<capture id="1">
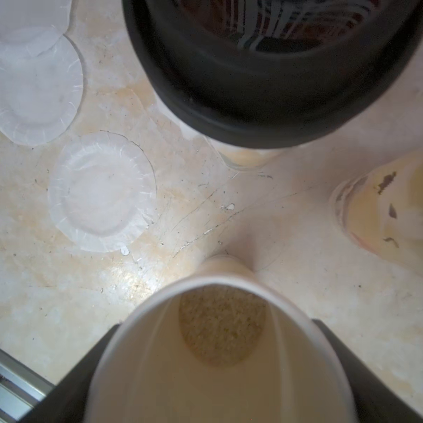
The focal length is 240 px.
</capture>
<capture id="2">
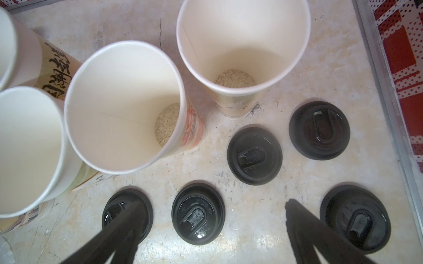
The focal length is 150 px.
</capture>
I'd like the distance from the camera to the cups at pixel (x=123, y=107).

15.6 cm

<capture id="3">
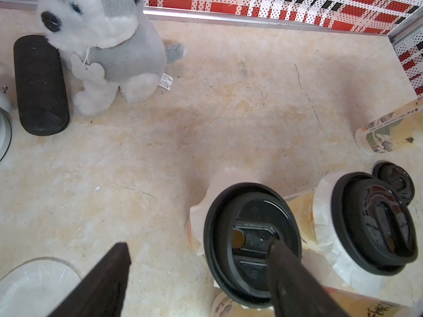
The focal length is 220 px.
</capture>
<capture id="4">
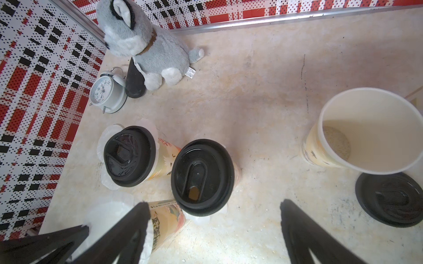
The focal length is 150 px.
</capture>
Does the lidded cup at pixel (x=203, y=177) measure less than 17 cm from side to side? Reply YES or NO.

YES

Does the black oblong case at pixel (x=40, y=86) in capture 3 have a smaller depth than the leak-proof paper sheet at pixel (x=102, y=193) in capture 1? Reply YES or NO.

NO

